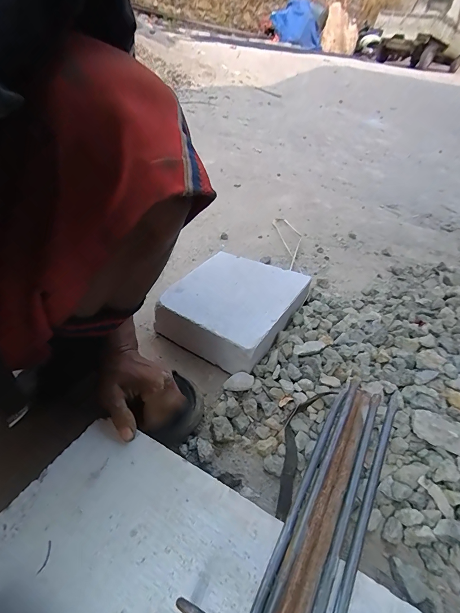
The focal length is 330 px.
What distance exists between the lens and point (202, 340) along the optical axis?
0.535 m

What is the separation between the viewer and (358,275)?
0.839 m

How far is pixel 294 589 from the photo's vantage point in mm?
251

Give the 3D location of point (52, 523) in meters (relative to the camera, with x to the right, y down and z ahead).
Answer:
(-0.162, 0.197, 0.297)

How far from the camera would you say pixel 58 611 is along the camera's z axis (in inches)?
9.91

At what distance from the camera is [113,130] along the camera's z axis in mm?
159

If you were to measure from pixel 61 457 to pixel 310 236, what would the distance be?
2.794 feet

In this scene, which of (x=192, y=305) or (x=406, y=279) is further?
(x=406, y=279)

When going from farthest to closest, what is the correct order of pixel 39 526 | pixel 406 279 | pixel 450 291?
1. pixel 406 279
2. pixel 450 291
3. pixel 39 526

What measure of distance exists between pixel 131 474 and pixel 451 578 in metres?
0.354

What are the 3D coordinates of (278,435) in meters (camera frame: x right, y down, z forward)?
(0.068, 0.181, 0.456)

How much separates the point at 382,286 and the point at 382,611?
2.169ft

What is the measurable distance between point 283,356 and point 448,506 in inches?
10.88

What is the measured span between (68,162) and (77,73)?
0.039 metres

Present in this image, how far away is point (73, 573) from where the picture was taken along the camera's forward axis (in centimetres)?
26.9

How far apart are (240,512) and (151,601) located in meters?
0.096

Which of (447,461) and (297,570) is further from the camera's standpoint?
(447,461)

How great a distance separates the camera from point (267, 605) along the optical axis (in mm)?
242

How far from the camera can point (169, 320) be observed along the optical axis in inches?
22.02

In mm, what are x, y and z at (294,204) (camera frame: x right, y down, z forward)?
(217, -341, 1095)

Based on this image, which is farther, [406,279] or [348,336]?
[406,279]

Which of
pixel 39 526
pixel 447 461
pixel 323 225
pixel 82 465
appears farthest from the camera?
pixel 323 225

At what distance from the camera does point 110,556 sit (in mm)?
279
